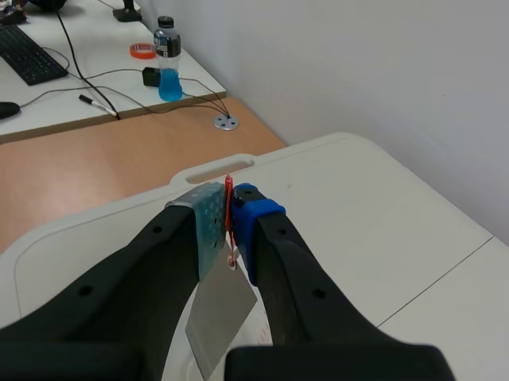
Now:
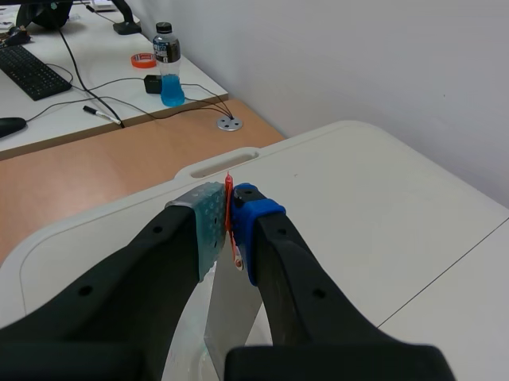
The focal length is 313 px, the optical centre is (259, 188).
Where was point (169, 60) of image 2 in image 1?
[169, 55]
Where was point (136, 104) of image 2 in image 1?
[133, 96]
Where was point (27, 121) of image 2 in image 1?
[21, 107]
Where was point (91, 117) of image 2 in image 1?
[87, 106]
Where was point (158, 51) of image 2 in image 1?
[159, 46]
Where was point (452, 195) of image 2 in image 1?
[439, 215]
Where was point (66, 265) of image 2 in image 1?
[61, 266]
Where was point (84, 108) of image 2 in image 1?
[80, 97]
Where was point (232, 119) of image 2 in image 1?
[229, 118]
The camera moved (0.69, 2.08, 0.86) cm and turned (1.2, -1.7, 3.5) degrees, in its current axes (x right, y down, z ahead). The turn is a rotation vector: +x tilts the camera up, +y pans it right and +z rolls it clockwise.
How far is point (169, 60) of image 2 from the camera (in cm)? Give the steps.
Match in image 1: (169, 55)
Lens distortion: small
With the camera's turn undone = (169, 55) rotated by (-1.2, 1.7, -3.5) degrees = (172, 69)
Disparity in y = 69 - 60 = 9 px, too small to triangulate
Depth: about 83.9 cm
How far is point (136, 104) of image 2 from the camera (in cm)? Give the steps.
Match in image 1: (133, 96)
Lens distortion: small
With the camera's turn undone = (133, 96) rotated by (-1.2, 1.7, -3.5) degrees = (139, 112)
Disparity in y = 112 - 104 = 8 px, too small to triangulate
Depth: about 91.6 cm
